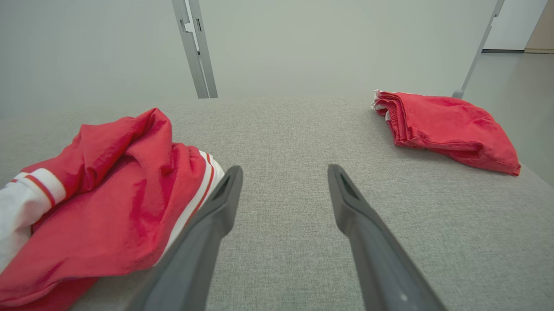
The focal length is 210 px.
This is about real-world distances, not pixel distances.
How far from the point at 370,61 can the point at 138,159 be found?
0.804 m

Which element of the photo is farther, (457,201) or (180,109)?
(180,109)

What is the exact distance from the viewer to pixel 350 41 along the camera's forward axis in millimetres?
715

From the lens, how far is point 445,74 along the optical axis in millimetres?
793

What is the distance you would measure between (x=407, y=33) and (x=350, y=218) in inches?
34.24

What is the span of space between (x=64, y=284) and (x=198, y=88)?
0.755m

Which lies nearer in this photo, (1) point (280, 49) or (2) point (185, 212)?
(2) point (185, 212)

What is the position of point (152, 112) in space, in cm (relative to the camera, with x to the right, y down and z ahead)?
(-12.5, -4.3, 21.4)

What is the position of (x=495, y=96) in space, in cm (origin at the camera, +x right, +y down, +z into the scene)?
(164.4, -44.9, 153.0)

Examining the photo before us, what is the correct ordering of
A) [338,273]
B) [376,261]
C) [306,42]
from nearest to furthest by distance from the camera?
[376,261]
[338,273]
[306,42]

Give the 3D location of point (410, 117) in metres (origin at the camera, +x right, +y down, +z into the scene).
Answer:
(0.167, -0.048, 0.265)

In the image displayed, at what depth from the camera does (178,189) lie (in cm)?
17.2

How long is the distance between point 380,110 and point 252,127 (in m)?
0.223

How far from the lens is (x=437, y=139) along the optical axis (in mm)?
253

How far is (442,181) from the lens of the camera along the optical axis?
239mm

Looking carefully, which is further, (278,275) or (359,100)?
(359,100)

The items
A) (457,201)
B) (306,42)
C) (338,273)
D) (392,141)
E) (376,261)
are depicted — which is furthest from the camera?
(306,42)

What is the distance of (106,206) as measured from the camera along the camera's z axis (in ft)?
0.526

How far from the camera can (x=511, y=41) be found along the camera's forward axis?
84.58 inches

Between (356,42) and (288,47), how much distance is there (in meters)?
0.234

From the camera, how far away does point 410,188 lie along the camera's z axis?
23.2 cm

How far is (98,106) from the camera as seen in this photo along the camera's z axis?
461 mm

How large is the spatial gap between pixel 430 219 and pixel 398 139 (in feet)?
0.363
